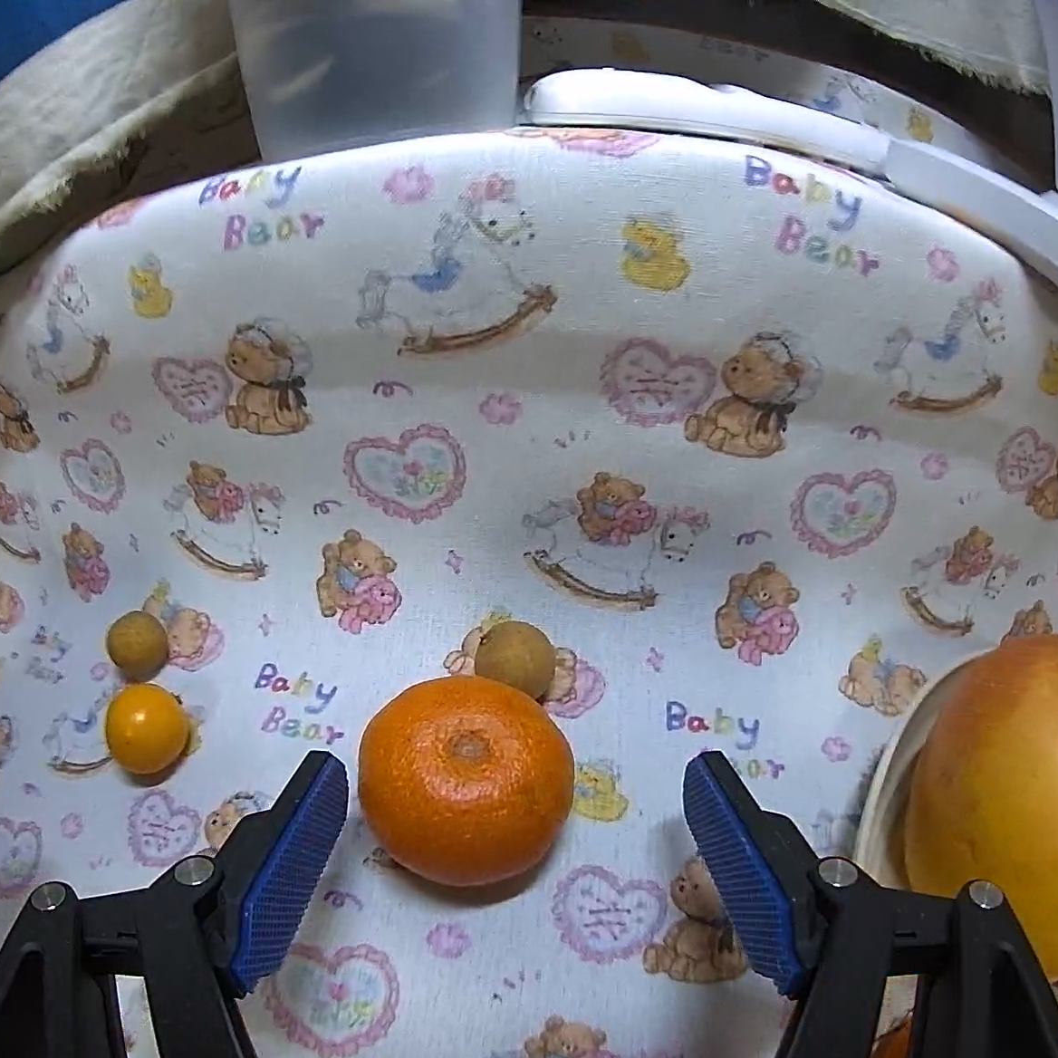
Prompt: The small brown fruit at pixel <514, 658> stays where it is. Does the small orange kumquat at pixel <146, 729> need to be moved left or right to reach it?
Response: Right.

Prompt: To get the small orange kumquat at pixel <146, 729> over to the cream plate at pixel <879, 788>, would it have to go right or left in the image?
Response: Right.

Prompt: How far should the cream plate at pixel <879, 788> move left/right, up/down and forward/back, in the camera's frame, to reach where the big mandarin at pixel <466, 778> is? (Unit: millimetres)
Response: Left 102 mm, then up 10 mm, then back 2 mm.

Prompt: Pretend the robot grabs the printed baby-bear cloth at pixel <516, 472> and brings it to the cream plate at pixel <879, 788>. Does the gripper carry it left or right in the frame?
Response: Right.

Prompt: Does the width of the big mandarin at pixel <466, 778> fall short of 20 mm?
Response: No.

Prompt: Take the printed baby-bear cloth at pixel <516, 472> as the reference point: in the frame, is the big mandarin at pixel <466, 778> up or down from it?
Response: Down.

